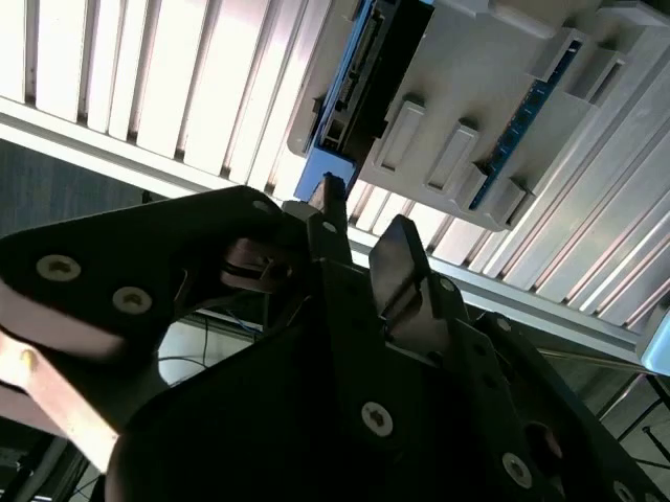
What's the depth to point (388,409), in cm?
6.9 cm
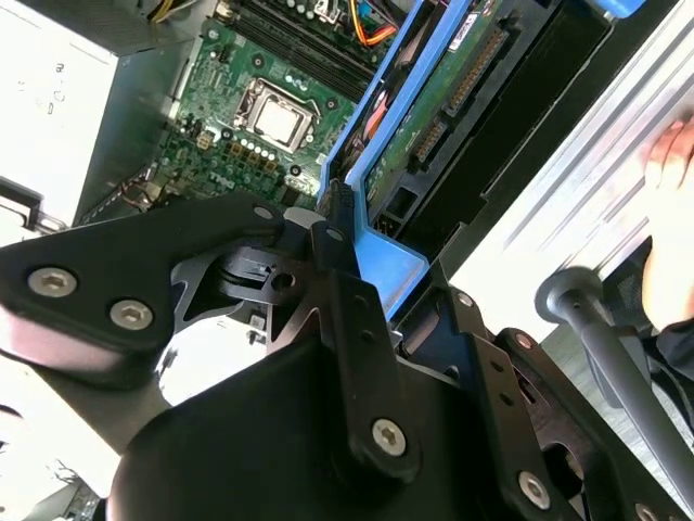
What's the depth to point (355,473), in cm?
6.1 cm
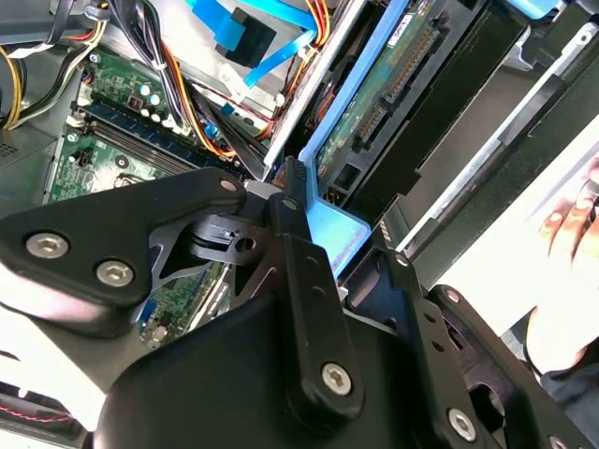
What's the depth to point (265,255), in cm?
10.5 cm
